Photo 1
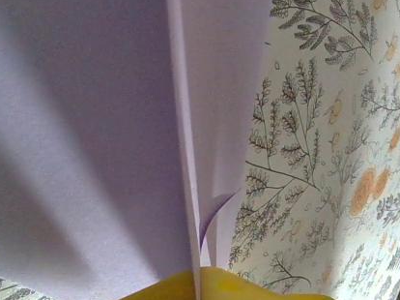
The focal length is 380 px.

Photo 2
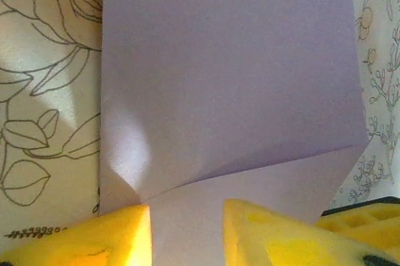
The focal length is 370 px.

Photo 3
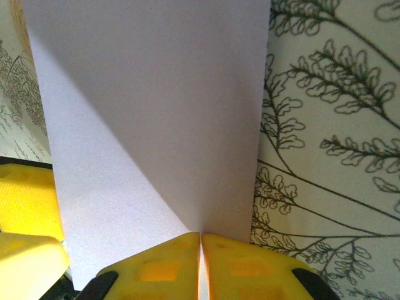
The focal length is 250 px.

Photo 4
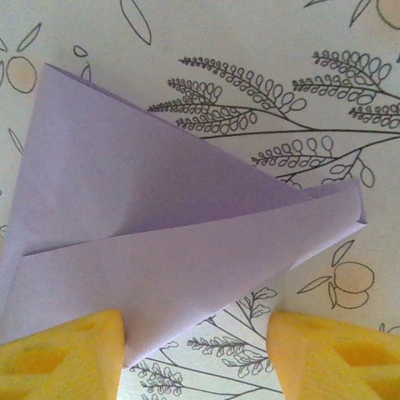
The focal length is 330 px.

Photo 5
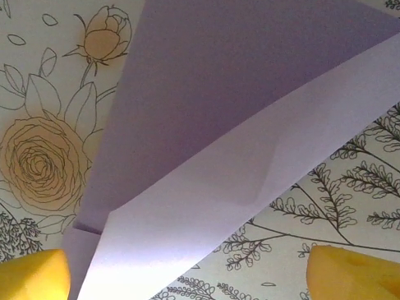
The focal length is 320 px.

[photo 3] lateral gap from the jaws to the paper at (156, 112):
left 1.5 cm
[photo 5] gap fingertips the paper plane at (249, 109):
5.1 cm
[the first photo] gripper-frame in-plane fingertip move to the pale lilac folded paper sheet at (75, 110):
left 3.1 cm, then up 4.0 cm
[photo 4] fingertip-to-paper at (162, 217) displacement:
left 1.0 cm, then up 3.3 cm, then forward 0.4 cm
